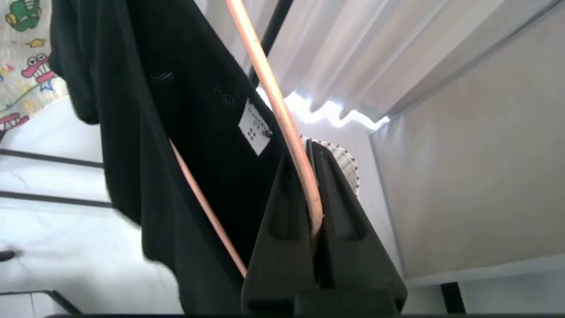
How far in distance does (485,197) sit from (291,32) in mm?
966

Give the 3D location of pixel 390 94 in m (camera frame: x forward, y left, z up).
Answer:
(1.359, -0.531, 0.308)

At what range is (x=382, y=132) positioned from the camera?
1.537 m

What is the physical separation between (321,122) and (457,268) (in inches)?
33.96

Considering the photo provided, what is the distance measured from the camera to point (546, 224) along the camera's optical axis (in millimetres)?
863

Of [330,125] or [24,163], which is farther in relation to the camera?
[330,125]

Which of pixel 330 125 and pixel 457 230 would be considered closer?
pixel 457 230

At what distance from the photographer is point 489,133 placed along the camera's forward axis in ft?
3.411

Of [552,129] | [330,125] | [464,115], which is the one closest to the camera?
[552,129]

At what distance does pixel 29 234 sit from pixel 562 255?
1.598 m

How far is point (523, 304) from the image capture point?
94.6 centimetres

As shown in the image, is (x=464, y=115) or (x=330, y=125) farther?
(x=330, y=125)

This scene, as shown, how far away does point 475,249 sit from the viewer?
1.035 metres

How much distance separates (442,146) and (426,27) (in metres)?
0.487

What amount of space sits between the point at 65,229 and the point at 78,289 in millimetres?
192

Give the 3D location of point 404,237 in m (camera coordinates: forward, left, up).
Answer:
(1.328, -0.585, -0.365)

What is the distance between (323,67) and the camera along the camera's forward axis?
1277 mm

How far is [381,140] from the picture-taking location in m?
1.538

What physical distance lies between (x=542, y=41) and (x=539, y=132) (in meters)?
0.309

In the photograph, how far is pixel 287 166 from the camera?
110 millimetres

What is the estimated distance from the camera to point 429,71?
1.187 m

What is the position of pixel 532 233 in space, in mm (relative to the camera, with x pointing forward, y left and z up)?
(889, -802, -235)

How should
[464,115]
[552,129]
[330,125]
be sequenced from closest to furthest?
[552,129]
[464,115]
[330,125]
